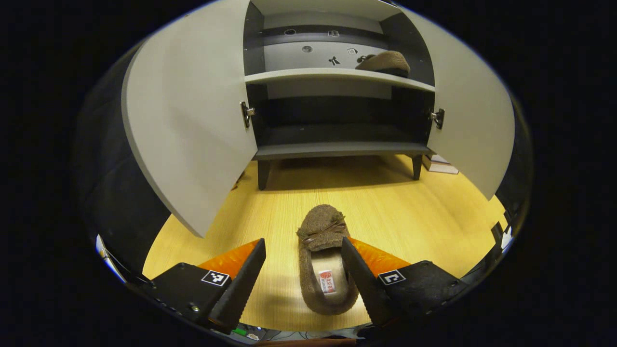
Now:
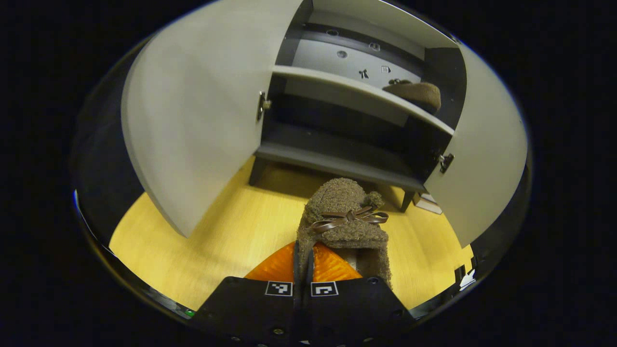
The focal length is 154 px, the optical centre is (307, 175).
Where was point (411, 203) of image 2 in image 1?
[423, 168]
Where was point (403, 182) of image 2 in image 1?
[405, 148]
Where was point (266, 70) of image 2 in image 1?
[239, 82]
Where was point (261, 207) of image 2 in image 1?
[275, 207]
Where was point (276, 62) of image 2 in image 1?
[247, 73]
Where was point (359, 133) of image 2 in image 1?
[350, 116]
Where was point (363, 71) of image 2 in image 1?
[333, 58]
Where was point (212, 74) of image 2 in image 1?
[191, 95]
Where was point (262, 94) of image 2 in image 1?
[243, 104]
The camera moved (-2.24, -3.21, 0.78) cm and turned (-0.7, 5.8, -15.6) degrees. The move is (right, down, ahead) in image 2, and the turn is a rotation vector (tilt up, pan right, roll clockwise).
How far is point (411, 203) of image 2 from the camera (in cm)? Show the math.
In image 1: (423, 168)
Lens distortion: too large to triangulate
Depth ≈ 46.3 cm
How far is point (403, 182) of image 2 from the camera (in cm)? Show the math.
In image 1: (405, 148)
Lens distortion: too large to triangulate
Depth ≈ 33.8 cm
